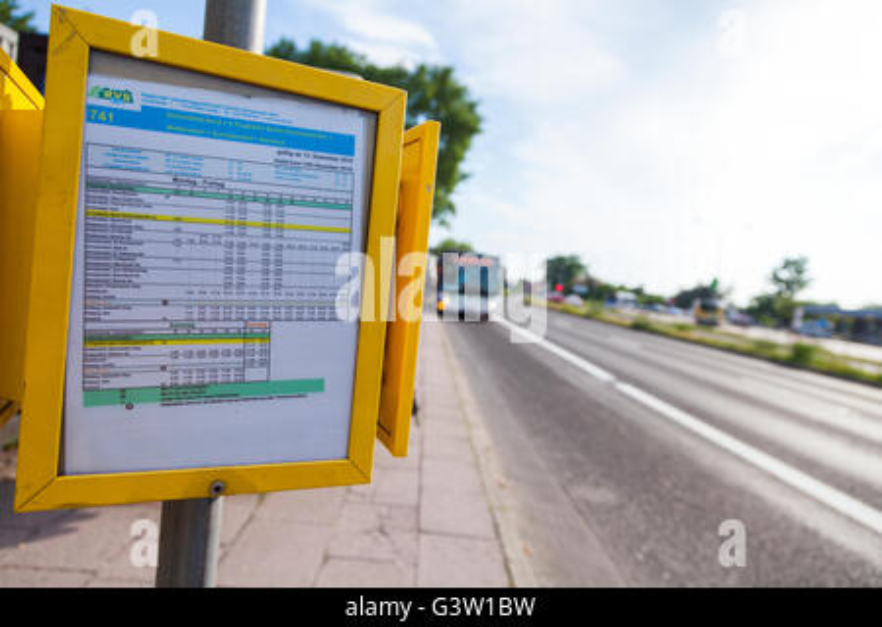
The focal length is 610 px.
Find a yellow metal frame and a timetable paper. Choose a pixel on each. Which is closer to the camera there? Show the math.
Yellow metal frame: pixel (59, 269), depth ≈ 42.7 cm
Timetable paper: pixel (212, 279), depth ≈ 47.3 cm
Comparison: 42.7 < 47.3
Closer: yellow metal frame
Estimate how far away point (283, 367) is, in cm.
50.9
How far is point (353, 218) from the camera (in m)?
0.511
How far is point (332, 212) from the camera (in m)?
0.504
